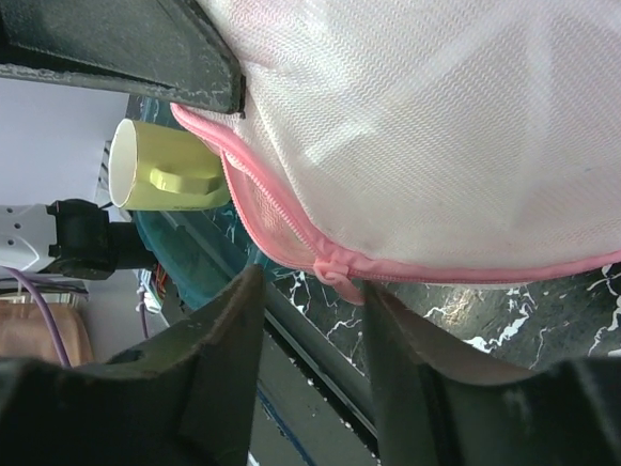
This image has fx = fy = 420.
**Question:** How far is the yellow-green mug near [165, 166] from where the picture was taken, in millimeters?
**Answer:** Approximately 367 mm.

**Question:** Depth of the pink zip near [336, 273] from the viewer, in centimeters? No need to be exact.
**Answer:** Roughly 12 cm from the viewpoint.

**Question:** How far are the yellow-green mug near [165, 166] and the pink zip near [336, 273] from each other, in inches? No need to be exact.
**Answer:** Roughly 11 in in a straight line.

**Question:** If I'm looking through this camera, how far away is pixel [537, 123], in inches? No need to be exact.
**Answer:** The depth is 4 in.

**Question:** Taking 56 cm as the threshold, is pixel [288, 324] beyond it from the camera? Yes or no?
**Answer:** no

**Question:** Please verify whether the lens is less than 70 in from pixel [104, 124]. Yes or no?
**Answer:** yes

